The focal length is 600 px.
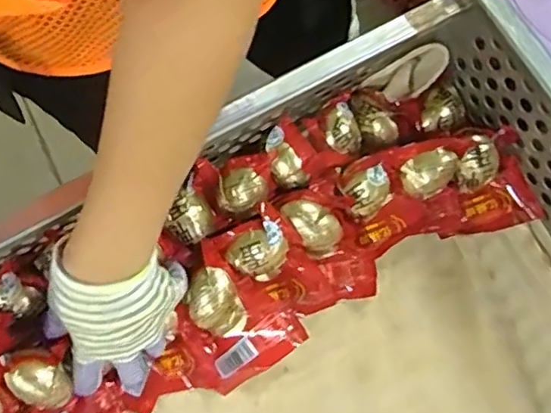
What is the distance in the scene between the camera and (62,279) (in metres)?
0.388

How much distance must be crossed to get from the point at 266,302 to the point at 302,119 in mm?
162

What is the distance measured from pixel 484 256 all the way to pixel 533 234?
0.051m

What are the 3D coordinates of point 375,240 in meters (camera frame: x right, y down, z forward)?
(0.090, 0.031, 0.553)

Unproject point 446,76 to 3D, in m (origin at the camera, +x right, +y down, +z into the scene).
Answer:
(0.159, -0.123, 0.565)

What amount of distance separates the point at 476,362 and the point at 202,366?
241 mm

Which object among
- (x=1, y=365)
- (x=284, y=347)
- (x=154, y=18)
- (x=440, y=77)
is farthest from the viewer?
(x=440, y=77)

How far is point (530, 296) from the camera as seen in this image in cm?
55.0

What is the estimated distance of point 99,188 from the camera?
35.3cm

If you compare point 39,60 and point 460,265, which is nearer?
point 39,60

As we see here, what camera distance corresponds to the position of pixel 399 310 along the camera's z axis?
556 millimetres

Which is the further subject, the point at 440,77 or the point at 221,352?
the point at 440,77

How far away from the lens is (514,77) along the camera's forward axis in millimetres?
493

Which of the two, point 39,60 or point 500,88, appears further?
point 500,88

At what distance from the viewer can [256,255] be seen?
0.498 meters

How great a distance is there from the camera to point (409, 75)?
563 mm

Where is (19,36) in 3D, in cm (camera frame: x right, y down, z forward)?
(-18.8, -12.5, 41.8)

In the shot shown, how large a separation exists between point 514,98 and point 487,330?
8.05 inches

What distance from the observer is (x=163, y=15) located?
285 millimetres

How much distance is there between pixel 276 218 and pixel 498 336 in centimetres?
22.5

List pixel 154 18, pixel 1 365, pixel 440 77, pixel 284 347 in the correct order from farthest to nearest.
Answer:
pixel 440 77, pixel 284 347, pixel 1 365, pixel 154 18

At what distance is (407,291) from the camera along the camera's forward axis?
0.559 meters

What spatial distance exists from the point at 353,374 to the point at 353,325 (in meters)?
0.042
